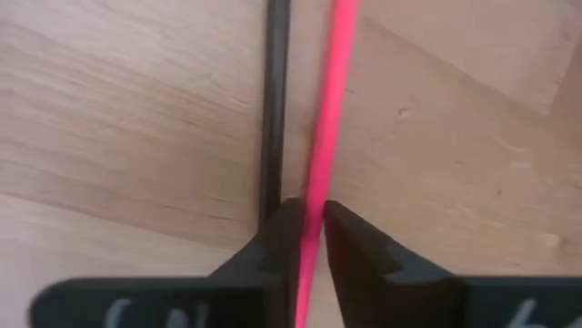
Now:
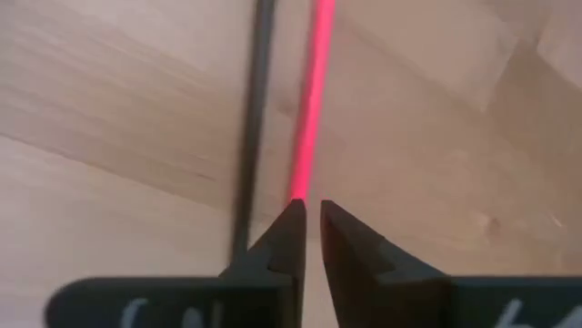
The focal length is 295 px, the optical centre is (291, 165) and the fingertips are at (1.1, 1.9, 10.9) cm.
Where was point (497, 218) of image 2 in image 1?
[568, 238]
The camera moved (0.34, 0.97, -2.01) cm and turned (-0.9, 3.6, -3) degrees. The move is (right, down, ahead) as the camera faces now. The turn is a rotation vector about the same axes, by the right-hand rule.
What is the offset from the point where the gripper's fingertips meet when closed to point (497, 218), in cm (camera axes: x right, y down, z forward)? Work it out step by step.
In image 1: (568, 238)
Lens distortion: small
Without the rotation = (568, 238) rotated by (0.9, -3.6, 3) degrees = (530, 242)
Parallax in x = 530 − 497 = 33 px
Pixels from centre = 530 − 291 = 239 px
Depth = (focal length × move right − pixels from centre × move ahead) ÷ parallax = (295 × 0.34 − 239 × (-2.01)) ÷ 33 = (100.3 − (-480.39)) ÷ 33 = 580.69 ÷ 33 = 17.6 cm
Right of the camera ≈ 12.5 cm
Down from the camera ≈ 3.2 cm
Offset = (right, down, depth) − fingertips = (12.5, 3.2, 17.6) − (1.1, 1.9, 10.9) = (11.4, 1.3, 6.7) cm
Between the fingers? no
